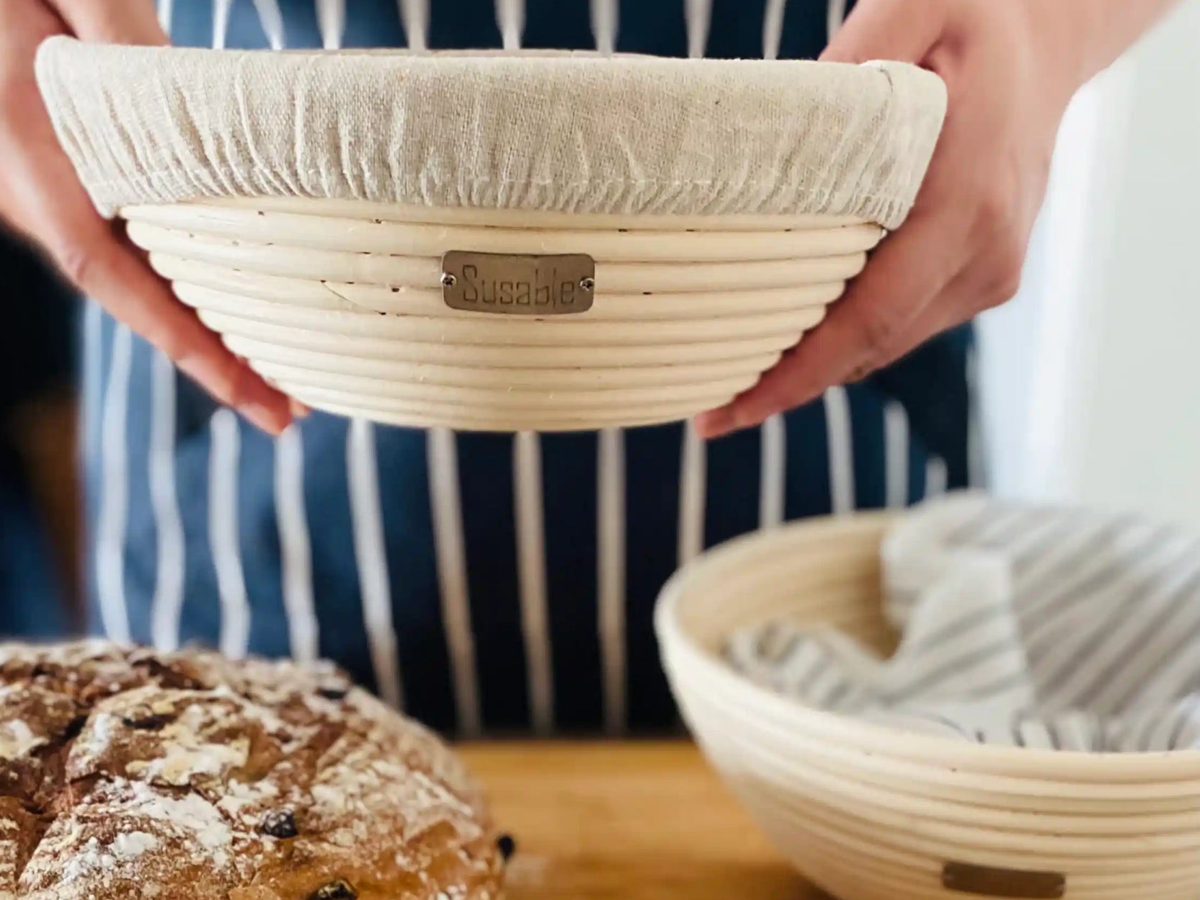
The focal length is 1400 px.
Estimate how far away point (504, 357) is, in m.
0.54
